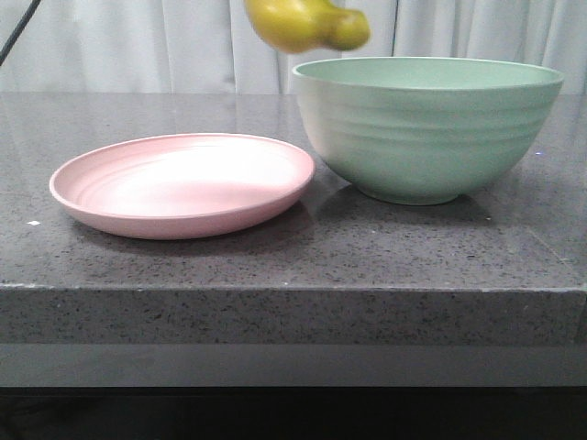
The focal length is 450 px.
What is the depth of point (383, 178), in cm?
31.0
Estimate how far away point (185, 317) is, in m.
0.26
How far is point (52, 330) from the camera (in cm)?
26.1
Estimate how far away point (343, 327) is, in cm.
25.9
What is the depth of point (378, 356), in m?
0.29
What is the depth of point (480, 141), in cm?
28.3
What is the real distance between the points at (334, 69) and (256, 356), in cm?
27.2
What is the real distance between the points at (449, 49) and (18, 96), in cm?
80.5
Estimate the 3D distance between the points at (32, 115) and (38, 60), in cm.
10.4
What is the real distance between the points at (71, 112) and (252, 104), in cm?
34.4
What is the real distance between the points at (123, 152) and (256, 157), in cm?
12.1
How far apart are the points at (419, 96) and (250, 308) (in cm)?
15.8
